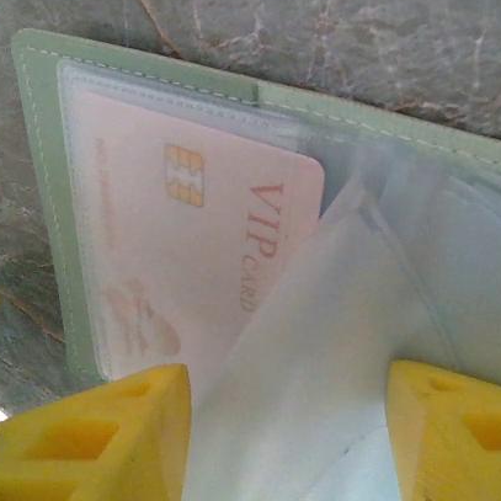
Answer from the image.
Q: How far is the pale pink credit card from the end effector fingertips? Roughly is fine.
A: approximately 38mm
